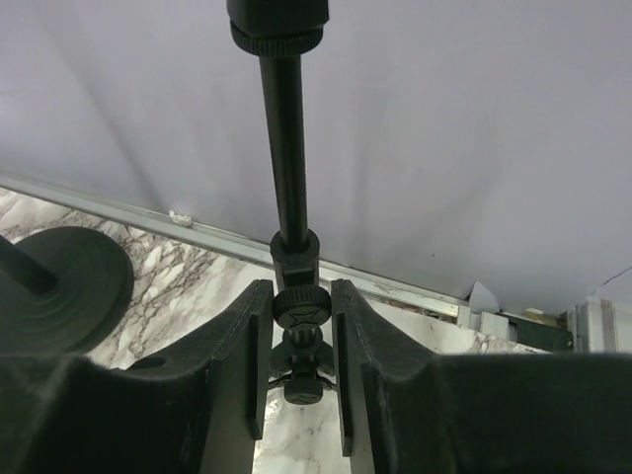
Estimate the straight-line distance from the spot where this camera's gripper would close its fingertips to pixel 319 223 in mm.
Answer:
169

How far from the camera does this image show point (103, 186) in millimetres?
371

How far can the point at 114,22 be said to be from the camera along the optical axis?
8.36 inches

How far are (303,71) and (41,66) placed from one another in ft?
0.622

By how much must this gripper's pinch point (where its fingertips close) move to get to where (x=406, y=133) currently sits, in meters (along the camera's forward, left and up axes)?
(0.069, -0.055, 0.079)

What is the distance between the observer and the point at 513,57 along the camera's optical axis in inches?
6.60

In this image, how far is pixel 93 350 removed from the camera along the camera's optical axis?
0.894ft

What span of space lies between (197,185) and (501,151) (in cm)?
23.0

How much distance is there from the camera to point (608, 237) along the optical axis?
0.239 meters

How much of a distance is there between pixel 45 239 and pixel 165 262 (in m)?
0.092

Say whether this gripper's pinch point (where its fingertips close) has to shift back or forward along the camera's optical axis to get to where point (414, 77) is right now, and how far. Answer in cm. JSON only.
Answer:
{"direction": "forward", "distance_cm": 3.9}

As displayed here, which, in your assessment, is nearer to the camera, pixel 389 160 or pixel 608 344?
pixel 389 160

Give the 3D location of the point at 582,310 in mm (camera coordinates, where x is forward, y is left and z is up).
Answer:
(303, -208, -56)

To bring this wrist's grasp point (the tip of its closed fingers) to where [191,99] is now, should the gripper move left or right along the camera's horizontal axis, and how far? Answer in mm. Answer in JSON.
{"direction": "left", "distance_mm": 75}

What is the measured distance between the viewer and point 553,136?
0.194 m

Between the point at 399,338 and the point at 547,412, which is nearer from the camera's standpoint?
the point at 547,412

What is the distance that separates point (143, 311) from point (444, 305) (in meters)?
0.235

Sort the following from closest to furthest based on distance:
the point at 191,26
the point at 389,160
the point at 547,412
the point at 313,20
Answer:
the point at 547,412, the point at 313,20, the point at 191,26, the point at 389,160

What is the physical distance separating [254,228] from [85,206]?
0.506ft

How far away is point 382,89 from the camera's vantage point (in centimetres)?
19.9

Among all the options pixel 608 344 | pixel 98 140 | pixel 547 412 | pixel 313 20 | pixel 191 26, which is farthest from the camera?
pixel 98 140

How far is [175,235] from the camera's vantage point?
335 millimetres

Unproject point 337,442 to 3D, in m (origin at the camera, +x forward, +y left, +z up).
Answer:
(0.248, -0.012, -0.131)

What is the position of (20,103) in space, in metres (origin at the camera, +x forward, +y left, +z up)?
(0.300, 0.234, 0.107)

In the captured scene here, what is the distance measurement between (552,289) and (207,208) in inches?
11.59

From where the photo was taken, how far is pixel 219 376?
6.6 cm
